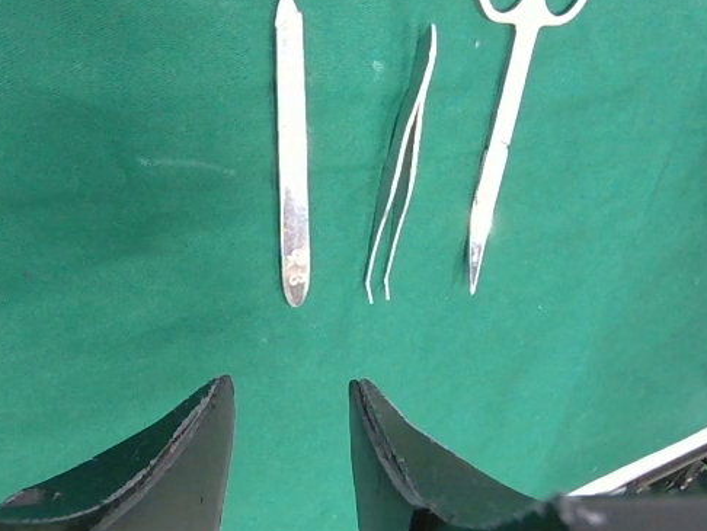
Depth estimate for the tweezers, please.
Options: 6.0 in | 11.9 in | 8.5 in

8.5 in

Say the depth of the steel scissors at <530, 12>.
Options: 3.4 in | 7.8 in | 5.2 in | 11.8 in

7.8 in

Say whether the arm needs to shift left or right to align with the steel scissors at <530, 12>.
Options: right | left

right

does the gripper's pointing line pass within 1.9 in of the tweezers
Options: Yes | No

Yes

